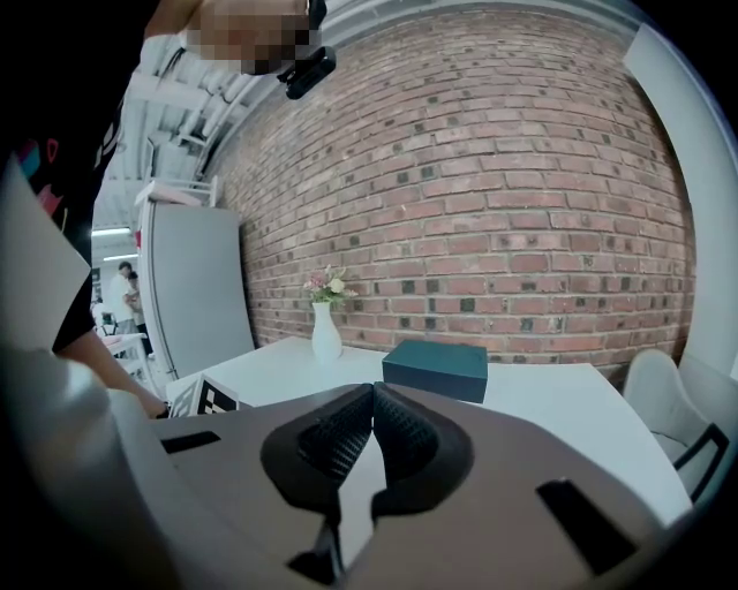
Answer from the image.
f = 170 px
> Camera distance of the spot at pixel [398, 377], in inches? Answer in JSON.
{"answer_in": 16.2}
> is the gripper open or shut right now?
it looks closed, with the tips of its jaws together.
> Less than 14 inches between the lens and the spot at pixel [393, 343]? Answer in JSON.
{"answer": false}
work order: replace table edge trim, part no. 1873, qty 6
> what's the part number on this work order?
the part number is 1873.
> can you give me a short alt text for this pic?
a wrist camera view of a gripper facing a white table with a vase of flowers and a dark box.
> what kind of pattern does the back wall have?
reddish brickwork with some dark bricks
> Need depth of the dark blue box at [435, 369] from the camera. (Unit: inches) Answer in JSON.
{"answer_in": 14.3}
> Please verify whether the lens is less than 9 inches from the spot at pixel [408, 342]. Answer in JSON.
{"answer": false}
